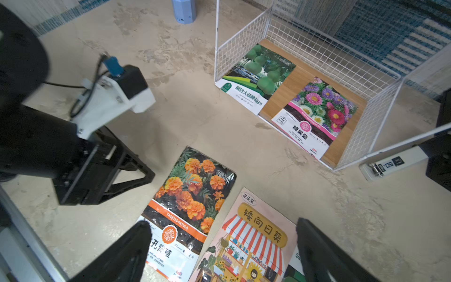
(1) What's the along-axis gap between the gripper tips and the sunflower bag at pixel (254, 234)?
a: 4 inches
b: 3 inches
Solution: a
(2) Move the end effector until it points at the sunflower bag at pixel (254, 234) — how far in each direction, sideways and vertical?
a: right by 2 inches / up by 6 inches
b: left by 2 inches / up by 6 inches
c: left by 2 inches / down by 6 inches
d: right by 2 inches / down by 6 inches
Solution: d
